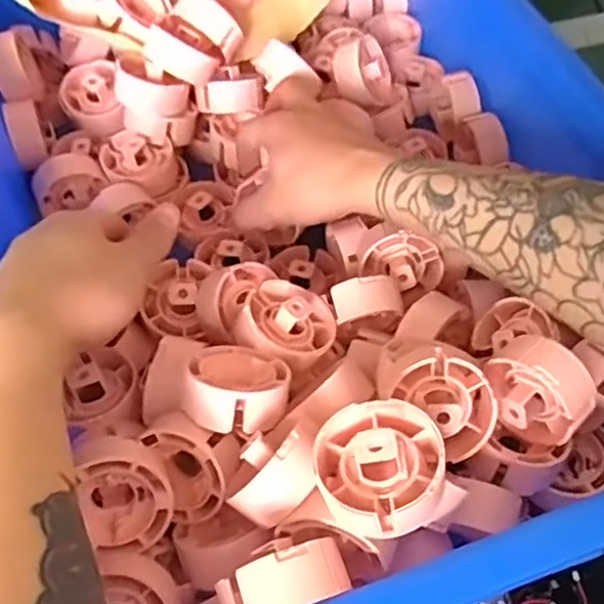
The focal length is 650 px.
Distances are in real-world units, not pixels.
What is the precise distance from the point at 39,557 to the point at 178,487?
4.71 inches

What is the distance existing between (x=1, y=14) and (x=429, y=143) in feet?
1.22

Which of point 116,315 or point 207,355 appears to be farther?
point 207,355

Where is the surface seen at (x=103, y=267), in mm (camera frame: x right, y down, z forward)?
(-95, -16, 322)

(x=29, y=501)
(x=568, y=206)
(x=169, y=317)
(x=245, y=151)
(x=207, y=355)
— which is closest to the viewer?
(x=29, y=501)

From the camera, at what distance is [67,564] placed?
0.738 feet

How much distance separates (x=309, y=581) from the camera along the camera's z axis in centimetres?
25.4

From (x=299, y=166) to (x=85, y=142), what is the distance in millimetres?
224

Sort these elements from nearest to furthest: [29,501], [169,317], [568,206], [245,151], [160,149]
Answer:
[29,501]
[568,206]
[169,317]
[245,151]
[160,149]

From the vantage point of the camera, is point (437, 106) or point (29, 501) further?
point (437, 106)

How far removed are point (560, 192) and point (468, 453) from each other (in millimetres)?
135

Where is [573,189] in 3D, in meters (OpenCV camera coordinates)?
(0.132, -0.054, 0.310)

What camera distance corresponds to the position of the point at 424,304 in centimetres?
38.4

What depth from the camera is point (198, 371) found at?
32.7 cm

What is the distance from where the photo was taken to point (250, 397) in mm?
315

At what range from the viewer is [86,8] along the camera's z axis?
52.6 cm

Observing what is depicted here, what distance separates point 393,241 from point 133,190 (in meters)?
0.21

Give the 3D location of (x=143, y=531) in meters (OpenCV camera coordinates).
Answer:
(-0.077, 0.112, 0.312)

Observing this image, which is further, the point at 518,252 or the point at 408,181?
the point at 408,181

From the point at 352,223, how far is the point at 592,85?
0.585 ft

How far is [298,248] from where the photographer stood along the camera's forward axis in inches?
19.17

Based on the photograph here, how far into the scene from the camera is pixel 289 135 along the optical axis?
0.43 meters

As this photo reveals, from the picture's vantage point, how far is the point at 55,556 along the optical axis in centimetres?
22.4
